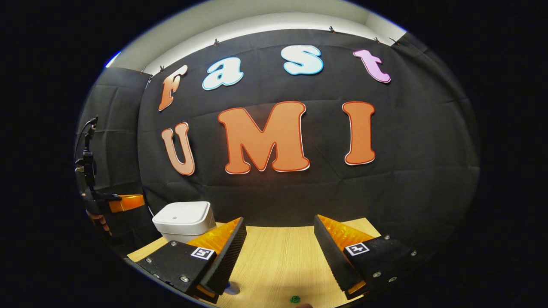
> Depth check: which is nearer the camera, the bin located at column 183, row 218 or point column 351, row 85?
the bin located at column 183, row 218
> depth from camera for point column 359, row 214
50.3 centimetres
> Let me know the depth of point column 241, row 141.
53.3 centimetres
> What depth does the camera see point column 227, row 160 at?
55.9 centimetres
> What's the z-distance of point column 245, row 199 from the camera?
56.8 centimetres
